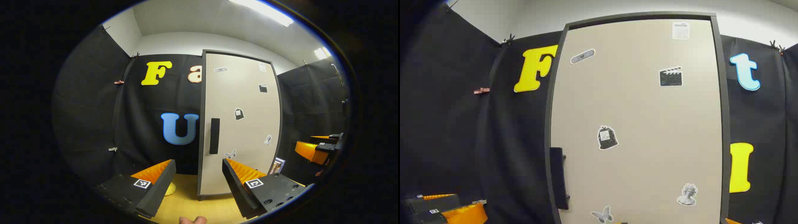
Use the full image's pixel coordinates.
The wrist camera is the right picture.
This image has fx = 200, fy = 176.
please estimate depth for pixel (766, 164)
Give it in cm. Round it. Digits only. 71
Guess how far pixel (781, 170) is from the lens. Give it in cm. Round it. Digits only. 67
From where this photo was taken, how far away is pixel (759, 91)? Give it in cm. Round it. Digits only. 81
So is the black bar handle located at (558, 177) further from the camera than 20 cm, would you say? Yes.
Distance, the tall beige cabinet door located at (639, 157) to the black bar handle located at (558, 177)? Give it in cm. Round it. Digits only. 17
